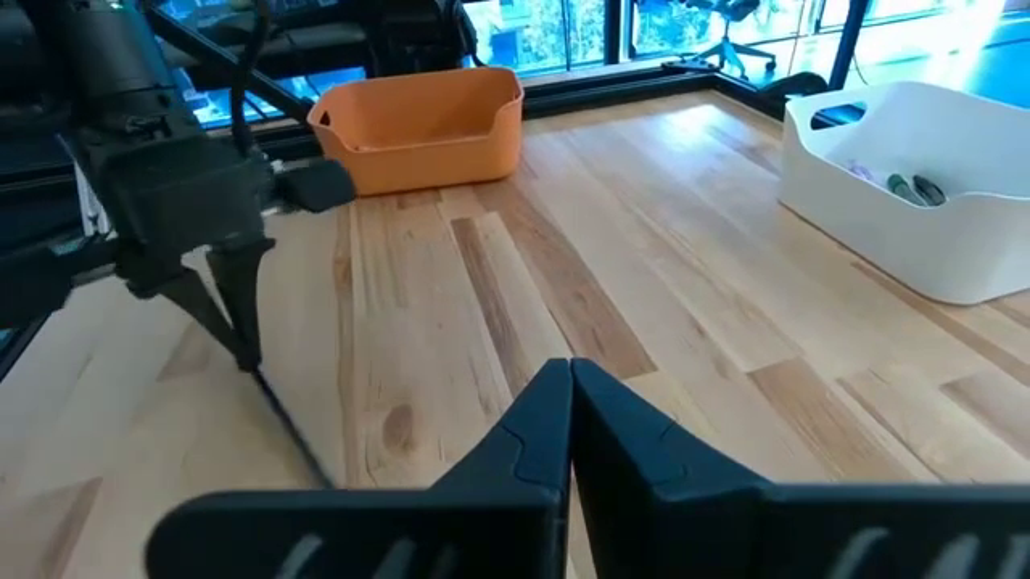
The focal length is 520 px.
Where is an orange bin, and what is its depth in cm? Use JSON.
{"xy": [420, 131], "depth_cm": 61.1}
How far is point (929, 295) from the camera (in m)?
0.34
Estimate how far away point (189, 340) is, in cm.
36.1
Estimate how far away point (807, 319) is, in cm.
33.8
